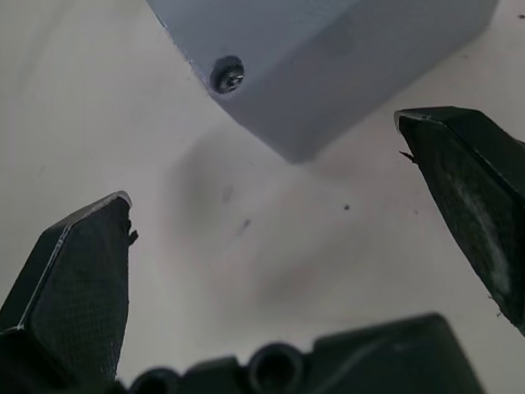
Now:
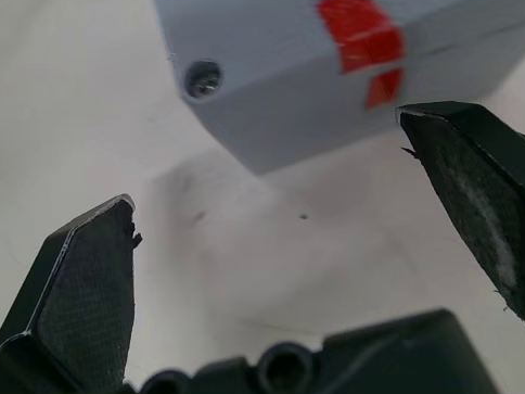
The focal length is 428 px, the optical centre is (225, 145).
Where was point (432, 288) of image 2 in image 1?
hidden
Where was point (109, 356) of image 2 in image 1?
on the gripper
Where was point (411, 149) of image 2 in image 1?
on the gripper
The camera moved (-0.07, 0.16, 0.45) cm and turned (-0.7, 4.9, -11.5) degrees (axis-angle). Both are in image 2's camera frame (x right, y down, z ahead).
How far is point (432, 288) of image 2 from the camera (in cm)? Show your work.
Match in image 1: hidden, so can't triangulate
Depth ≈ 10.2 cm
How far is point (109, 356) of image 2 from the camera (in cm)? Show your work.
Match in image 1: it moves with the camera, so can't triangulate
Depth ≈ 7.9 cm
